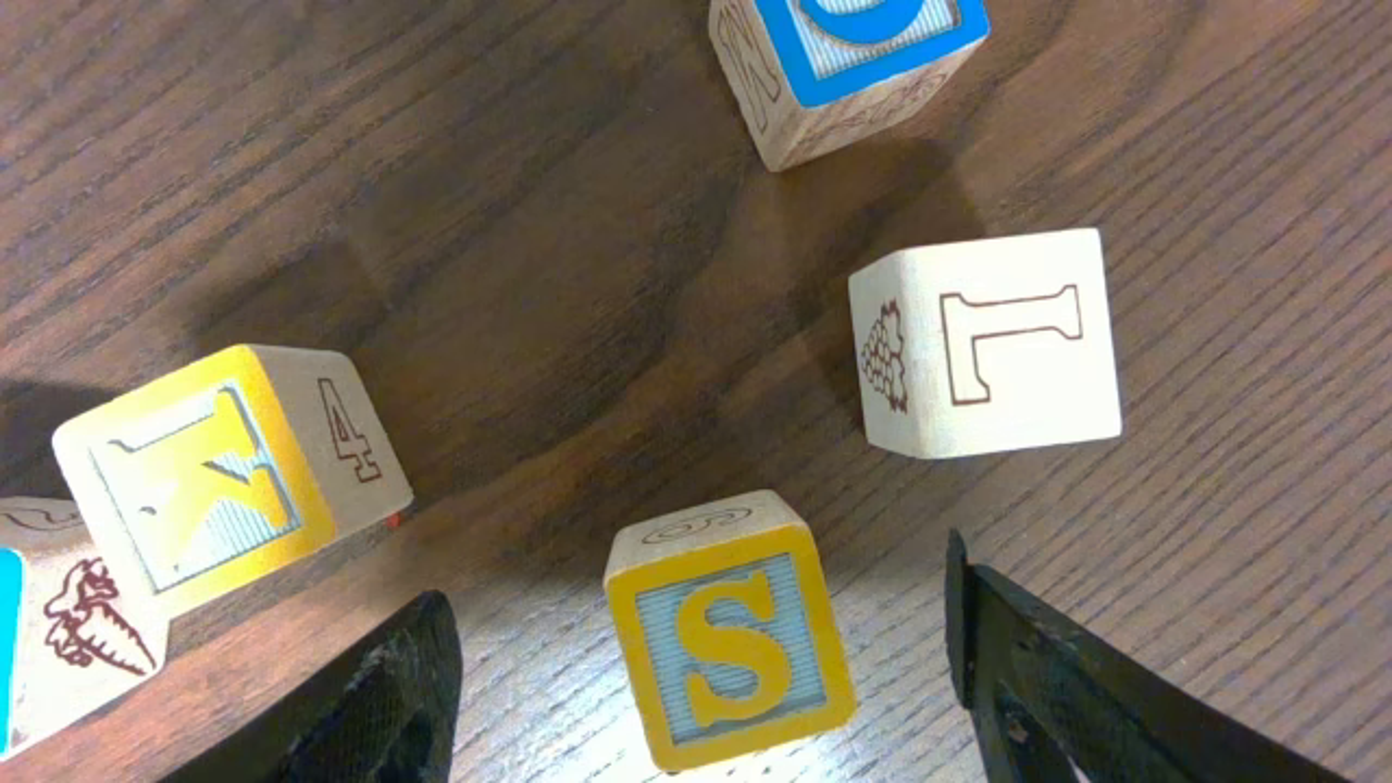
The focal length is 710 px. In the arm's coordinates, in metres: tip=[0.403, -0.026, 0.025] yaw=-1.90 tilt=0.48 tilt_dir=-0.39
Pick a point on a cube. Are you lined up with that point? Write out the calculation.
Cube: at (229, 466)
Going straight down, the gripper lands at: (687, 641)
Error right in the image ~ -0.063 m
Error up in the image ~ 0.024 m
Image right, in the arm's axes = (cos(yaw), sin(yaw)) = (cos(-1.90), sin(-1.90)) = (-0.323, -0.946)
Image up, in the arm's axes = (-sin(yaw), cos(yaw)) = (0.946, -0.323)
Move = error right * image right + error up * image up = -0.063 * (-0.323, -0.946) + 0.024 * (0.946, -0.323) = (0.043, 0.052) m
Target = tip + move = (0.403, -0.026) + (0.043, 0.052) = (0.446, 0.026) m
Length of the move = sqrt(0.043**2 + 0.052**2) = 0.067 m
Lined up (within 0.02 m)? 0.067 >= 0.02, so no
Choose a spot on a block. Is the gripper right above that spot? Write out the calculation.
Block: at (712, 575)
Going straight down, the gripper lands at: (687, 641)
Error right in the image ~ 0.003 m
Error up in the image ~ 0.010 m
Image right, in the arm's axes = (cos(yaw), sin(yaw)) = (cos(-1.90), sin(-1.90)) = (-0.323, -0.946)
Image up, in the arm's axes = (-sin(yaw), cos(yaw)) = (0.946, -0.323)
Move = error right * image right + error up * image up = 0.003 * (-0.323, -0.946) + 0.010 * (0.946, -0.323) = (0.008, -0.006) m
Target = tip + move = (0.403, -0.026) + (0.008, -0.006) = (0.411, -0.032) m
Length of the move = sqrt(0.008**2 + (-0.006)**2) = 0.010 m
Lined up (within 0.02 m)? 0.010 < 0.02, so yes
